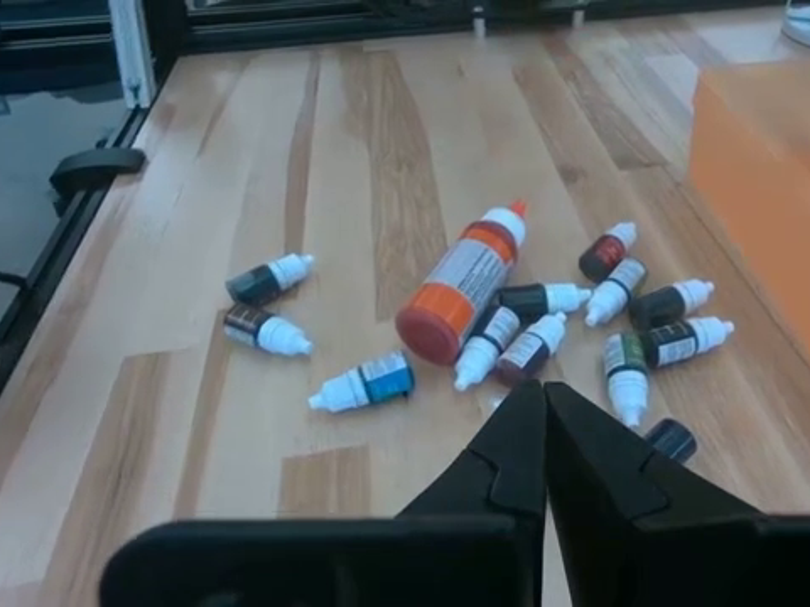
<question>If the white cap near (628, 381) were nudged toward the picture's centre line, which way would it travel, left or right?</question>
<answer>Left.</answer>
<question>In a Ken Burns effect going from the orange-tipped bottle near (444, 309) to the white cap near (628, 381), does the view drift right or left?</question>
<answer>Right.</answer>
